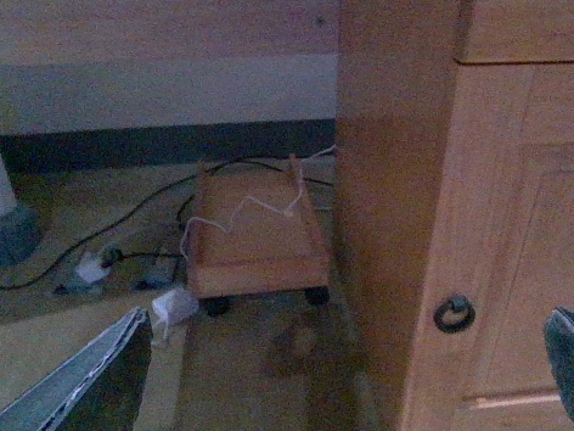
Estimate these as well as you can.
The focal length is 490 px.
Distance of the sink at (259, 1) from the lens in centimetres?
Can't see any sink.
